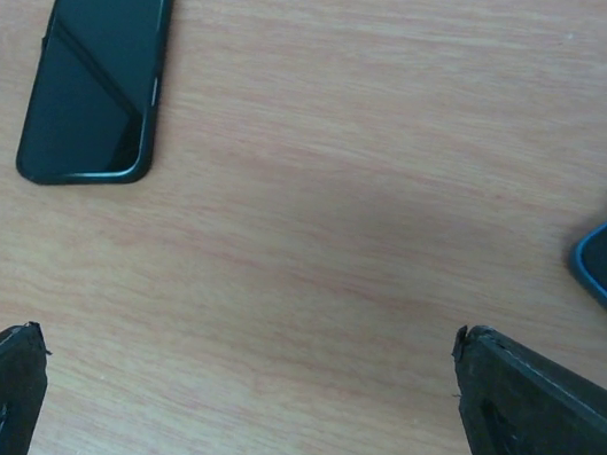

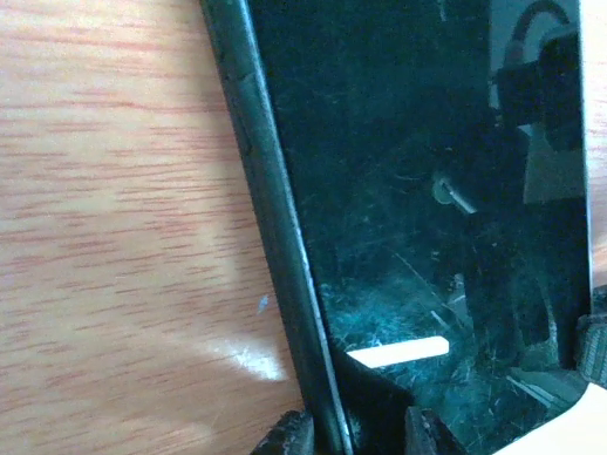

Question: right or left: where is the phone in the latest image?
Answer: right

